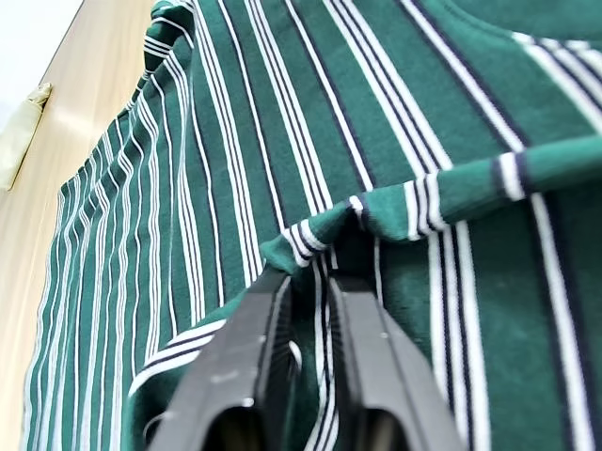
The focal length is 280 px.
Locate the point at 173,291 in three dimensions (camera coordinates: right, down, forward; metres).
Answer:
(-0.072, 0.026, 0.157)

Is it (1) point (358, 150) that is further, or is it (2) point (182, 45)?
(2) point (182, 45)

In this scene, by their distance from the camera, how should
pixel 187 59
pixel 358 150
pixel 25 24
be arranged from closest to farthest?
pixel 358 150 < pixel 187 59 < pixel 25 24

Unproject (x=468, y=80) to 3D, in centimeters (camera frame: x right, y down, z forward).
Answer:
(4.6, -4.6, 8.0)

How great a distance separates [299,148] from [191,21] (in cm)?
18.4

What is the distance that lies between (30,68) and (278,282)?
3.175ft

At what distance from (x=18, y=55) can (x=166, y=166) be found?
80.4 cm

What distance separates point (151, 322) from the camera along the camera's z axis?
161 millimetres

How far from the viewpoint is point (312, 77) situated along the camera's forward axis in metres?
0.12

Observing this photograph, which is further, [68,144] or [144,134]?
[68,144]

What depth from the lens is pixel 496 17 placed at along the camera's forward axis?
0.261 feet

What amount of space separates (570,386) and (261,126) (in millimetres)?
131

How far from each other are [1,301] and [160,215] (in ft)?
1.17

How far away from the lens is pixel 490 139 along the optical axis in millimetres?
73

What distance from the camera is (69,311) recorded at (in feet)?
0.75

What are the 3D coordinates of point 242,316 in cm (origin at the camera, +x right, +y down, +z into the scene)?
(-1.5, 1.7, 6.9)

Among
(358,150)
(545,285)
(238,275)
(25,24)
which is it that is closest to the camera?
(545,285)

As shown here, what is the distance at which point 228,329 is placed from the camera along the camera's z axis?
2.58 inches

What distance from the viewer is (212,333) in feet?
0.31

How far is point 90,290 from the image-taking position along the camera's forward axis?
21.5cm

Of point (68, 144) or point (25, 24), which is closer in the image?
point (68, 144)

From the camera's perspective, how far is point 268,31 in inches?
5.54

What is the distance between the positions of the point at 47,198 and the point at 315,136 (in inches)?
15.51
